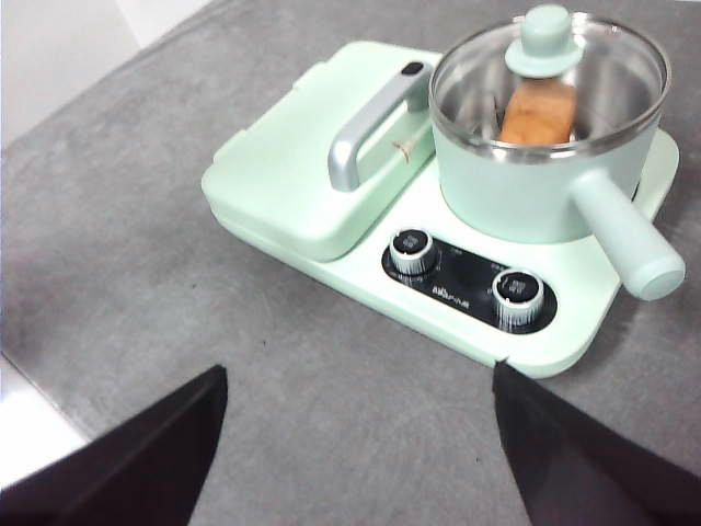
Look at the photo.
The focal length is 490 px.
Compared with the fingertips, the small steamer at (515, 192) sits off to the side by 4.1 inches right.
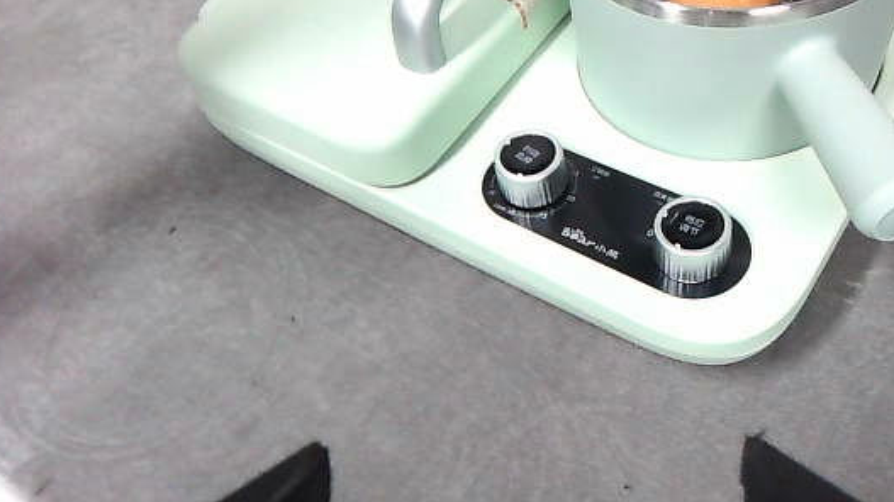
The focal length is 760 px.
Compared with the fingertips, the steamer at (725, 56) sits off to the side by 3.0 inches right.
